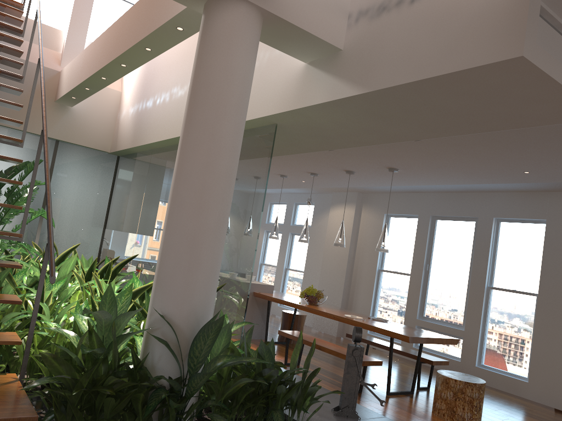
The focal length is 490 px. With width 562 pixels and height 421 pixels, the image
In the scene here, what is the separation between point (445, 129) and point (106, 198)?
15.5ft

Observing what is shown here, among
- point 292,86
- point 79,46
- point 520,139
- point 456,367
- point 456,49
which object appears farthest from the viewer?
point 456,367

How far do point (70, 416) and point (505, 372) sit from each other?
611cm

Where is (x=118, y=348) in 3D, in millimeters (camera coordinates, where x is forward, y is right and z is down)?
(2409, -805, 686)

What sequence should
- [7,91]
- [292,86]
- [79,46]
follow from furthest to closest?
1. [79,46]
2. [7,91]
3. [292,86]

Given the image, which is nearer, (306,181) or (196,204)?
(196,204)

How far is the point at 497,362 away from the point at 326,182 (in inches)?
137

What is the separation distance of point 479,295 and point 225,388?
551cm

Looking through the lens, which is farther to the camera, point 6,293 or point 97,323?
point 6,293

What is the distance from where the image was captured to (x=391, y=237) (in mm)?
8621

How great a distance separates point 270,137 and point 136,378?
2.00 meters

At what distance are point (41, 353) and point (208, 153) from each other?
3.88 ft

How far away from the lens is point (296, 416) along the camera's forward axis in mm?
2923

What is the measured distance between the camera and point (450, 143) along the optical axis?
4.32 meters

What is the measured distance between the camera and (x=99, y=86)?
16.3 feet

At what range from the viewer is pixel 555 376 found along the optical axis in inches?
236

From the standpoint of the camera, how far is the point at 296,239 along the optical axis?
35.2ft

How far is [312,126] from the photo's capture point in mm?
3550

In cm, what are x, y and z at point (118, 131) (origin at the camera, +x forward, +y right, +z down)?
(619, -206, -101)

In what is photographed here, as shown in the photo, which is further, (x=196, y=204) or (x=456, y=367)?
(x=456, y=367)

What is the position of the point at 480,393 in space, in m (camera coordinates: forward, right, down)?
(4.68, 1.92, 1.76)

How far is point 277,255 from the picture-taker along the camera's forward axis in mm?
11170

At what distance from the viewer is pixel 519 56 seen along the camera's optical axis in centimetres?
200
